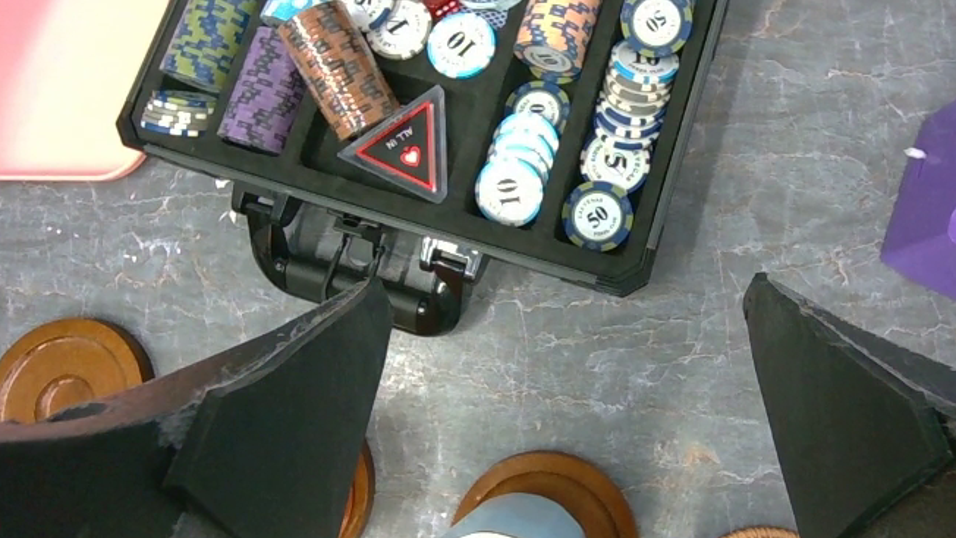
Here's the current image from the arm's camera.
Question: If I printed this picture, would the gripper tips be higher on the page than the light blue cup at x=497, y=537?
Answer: yes

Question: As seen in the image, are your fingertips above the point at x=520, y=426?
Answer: yes

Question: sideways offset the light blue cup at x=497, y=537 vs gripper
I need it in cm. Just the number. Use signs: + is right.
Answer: -2.9

